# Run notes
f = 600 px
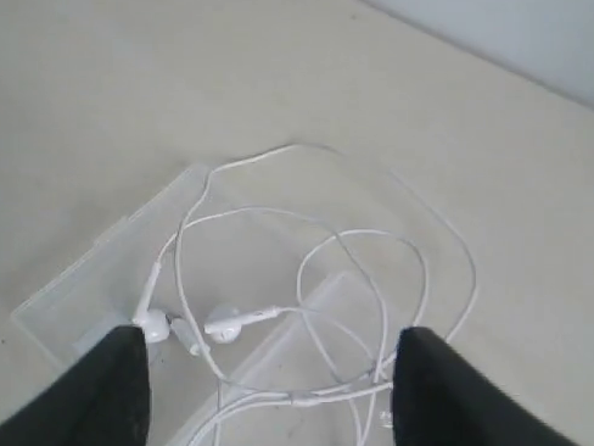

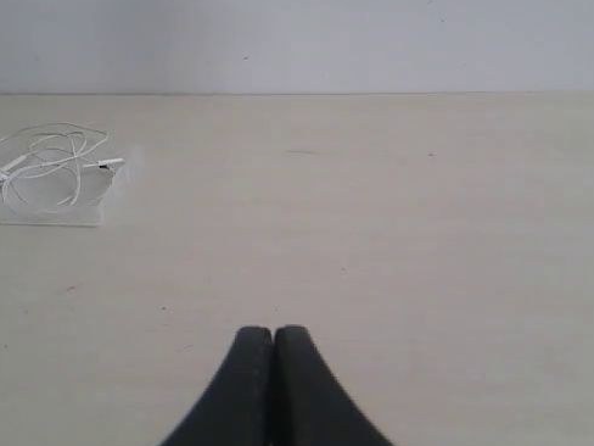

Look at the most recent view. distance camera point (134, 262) 44.6 cm
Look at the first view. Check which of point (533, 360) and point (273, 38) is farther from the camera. point (273, 38)
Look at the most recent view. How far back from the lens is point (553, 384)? 35.2 cm
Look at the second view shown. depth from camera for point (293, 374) 9.6 cm
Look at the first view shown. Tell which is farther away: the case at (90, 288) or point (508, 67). point (508, 67)
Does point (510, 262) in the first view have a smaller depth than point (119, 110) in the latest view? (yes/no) yes
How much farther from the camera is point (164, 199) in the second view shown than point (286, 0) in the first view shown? 12.4 cm
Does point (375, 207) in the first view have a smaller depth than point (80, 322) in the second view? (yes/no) yes
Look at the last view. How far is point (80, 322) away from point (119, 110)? 34.7 cm
